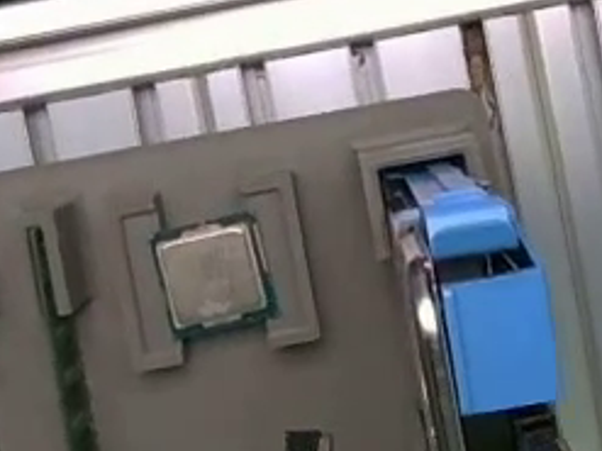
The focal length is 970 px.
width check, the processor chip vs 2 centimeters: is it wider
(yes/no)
yes
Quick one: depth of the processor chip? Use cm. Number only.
32.7
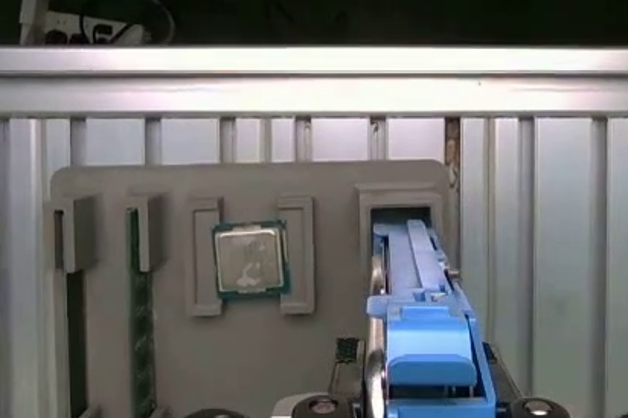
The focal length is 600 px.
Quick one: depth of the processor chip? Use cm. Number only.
30.1
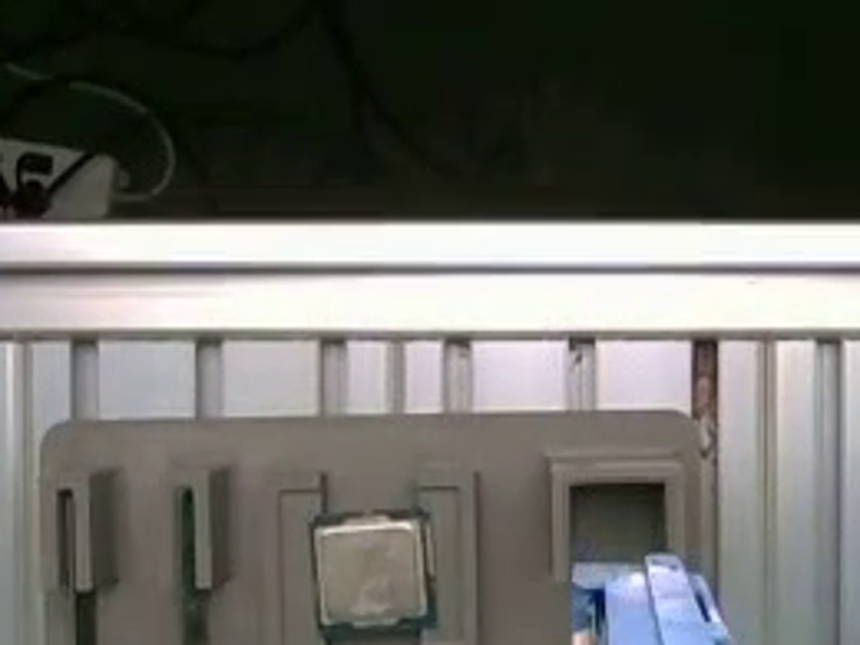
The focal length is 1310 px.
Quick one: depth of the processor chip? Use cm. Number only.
40.2
